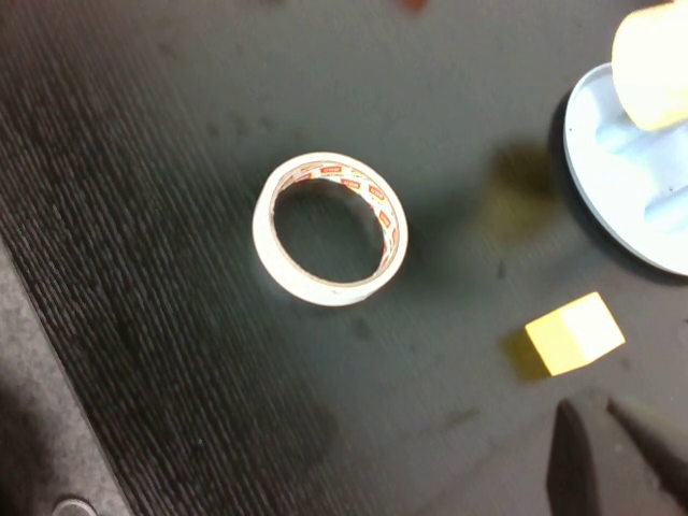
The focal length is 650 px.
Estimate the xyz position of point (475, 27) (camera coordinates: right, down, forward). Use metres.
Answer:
(0.103, -0.176, 0.481)

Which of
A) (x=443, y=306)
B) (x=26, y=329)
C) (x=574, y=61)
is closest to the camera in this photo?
(x=26, y=329)

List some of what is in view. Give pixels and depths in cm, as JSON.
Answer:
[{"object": "stand", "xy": [624, 161], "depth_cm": 48.3}, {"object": "yellow cube", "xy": [575, 334], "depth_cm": 37.3}, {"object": "cup", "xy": [655, 65], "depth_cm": 39.1}]

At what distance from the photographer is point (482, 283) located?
15.95 inches

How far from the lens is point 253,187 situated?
371 millimetres

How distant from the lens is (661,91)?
1.297ft

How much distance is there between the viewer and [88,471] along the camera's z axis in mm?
294

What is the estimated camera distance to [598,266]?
17.49 inches

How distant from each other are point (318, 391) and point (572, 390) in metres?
0.165

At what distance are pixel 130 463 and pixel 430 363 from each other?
169 millimetres

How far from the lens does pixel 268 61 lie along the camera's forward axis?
0.405 meters

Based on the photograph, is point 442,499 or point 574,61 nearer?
point 442,499

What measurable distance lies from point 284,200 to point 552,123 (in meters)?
0.222

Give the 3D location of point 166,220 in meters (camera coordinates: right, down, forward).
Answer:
(-0.090, -0.024, 0.346)

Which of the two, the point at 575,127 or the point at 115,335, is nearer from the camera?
the point at 115,335

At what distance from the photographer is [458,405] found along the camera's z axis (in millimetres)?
371

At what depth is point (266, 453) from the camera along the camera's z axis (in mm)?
324

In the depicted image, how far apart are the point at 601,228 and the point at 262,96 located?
0.250 m
